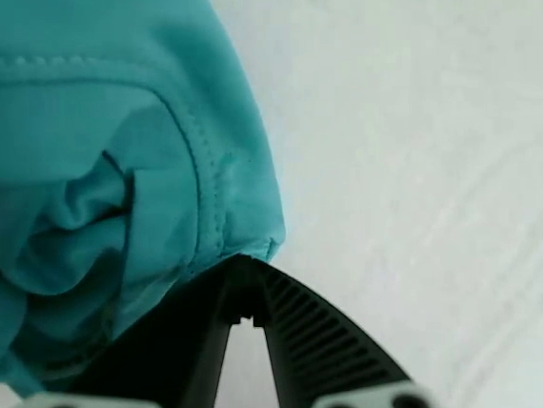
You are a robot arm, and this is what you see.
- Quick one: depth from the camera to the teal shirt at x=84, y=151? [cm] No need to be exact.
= 9
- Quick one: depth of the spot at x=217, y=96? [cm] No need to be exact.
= 11
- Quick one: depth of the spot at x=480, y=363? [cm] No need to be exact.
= 16
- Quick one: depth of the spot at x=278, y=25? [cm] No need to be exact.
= 12
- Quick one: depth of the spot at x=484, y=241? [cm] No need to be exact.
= 14
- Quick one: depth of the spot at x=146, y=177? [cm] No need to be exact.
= 11
